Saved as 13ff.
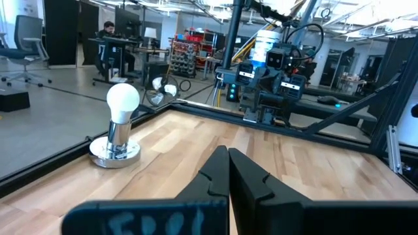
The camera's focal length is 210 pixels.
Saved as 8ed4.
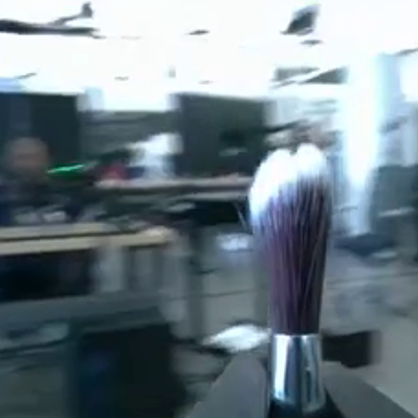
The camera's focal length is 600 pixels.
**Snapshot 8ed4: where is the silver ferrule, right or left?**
right

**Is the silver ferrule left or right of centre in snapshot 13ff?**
left

